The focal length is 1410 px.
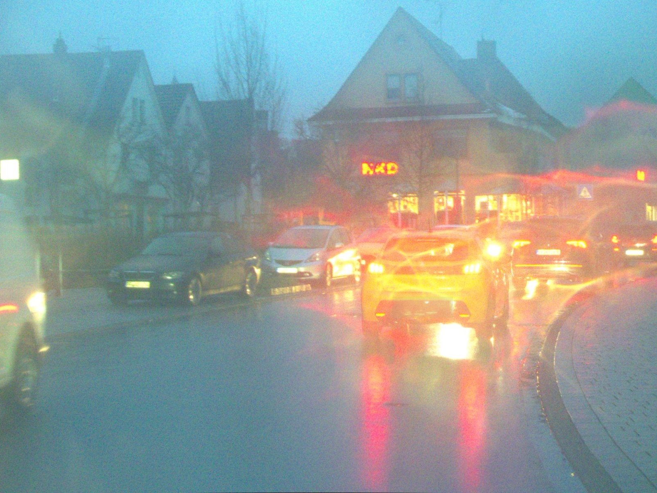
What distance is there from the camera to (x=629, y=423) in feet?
34.2

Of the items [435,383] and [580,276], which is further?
[580,276]

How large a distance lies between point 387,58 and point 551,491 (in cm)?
6909

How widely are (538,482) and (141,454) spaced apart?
268cm

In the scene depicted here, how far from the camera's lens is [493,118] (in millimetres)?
74668

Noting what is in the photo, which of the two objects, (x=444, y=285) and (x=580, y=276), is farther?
(x=580, y=276)

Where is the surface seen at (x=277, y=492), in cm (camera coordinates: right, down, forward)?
(-29, 140, 806)

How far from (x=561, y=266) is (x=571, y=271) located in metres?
0.23

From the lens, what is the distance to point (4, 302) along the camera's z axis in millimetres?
10640

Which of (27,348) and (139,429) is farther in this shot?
(27,348)

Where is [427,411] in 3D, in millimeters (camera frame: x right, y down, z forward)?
(1232, 2038, 17543)

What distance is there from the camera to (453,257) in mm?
17689

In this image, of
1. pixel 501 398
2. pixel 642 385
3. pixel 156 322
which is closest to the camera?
pixel 642 385

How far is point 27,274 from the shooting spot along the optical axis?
37.3 feet

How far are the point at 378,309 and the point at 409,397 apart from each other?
1.16m

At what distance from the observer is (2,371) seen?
10596 mm

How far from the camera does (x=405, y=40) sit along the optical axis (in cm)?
7593

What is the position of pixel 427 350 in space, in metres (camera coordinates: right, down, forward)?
(1.23, 1.29, 17.57)

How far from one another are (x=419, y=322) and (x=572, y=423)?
694cm

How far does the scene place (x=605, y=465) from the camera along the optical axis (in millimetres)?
8859

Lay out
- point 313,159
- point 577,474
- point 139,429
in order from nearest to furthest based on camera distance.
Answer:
point 577,474, point 139,429, point 313,159

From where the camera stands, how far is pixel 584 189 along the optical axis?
67181 mm

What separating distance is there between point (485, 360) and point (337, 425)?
23.2 ft
